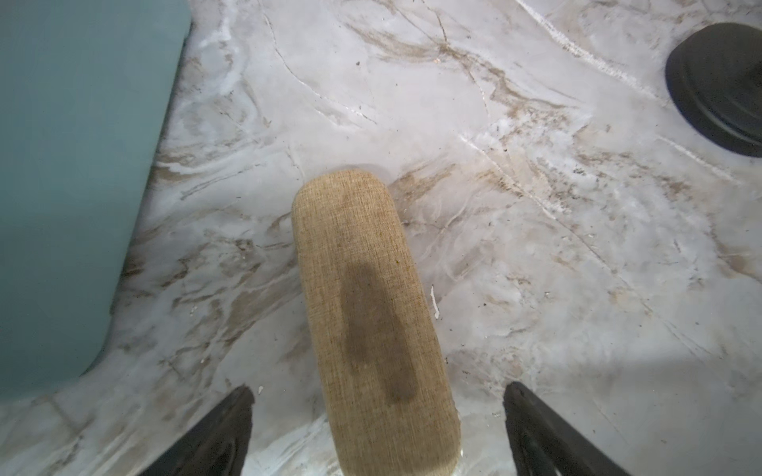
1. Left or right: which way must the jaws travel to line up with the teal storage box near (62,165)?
Left
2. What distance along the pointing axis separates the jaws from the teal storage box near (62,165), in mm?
60 millimeters
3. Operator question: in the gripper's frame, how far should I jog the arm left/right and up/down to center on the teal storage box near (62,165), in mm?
Left by 140 millimeters and up by 65 millimeters
